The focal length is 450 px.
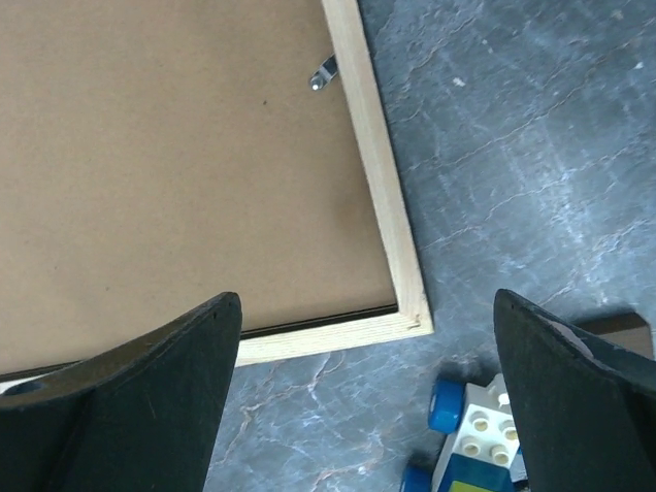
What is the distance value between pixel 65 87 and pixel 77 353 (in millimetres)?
155

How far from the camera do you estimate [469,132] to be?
8.25 inches

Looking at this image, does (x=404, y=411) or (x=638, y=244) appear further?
(x=404, y=411)

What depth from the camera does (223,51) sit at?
21.4 centimetres

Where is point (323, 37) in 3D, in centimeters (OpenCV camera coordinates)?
(-0.2, -9.5, 20.3)

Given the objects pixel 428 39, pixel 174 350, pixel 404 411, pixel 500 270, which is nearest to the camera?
pixel 174 350

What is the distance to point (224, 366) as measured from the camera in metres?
0.133

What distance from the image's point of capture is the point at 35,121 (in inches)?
9.65

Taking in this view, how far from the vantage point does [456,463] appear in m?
0.222

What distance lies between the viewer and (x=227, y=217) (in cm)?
23.8

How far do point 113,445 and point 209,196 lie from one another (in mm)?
170

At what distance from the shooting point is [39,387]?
0.080m

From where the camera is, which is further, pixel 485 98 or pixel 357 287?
pixel 357 287

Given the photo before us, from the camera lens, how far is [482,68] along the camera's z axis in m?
0.200

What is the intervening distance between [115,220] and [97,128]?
48mm

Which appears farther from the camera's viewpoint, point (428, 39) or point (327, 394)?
point (327, 394)

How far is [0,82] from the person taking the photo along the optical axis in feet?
0.796

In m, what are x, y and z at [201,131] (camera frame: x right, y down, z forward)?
(-0.062, -0.057, 0.227)

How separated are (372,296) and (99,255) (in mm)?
155

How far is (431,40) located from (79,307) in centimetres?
24.5

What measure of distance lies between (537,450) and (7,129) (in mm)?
285

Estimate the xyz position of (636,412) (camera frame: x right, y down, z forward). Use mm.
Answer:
(49, 26, 65)

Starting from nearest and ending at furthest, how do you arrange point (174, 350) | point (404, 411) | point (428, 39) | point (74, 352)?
1. point (174, 350)
2. point (428, 39)
3. point (404, 411)
4. point (74, 352)
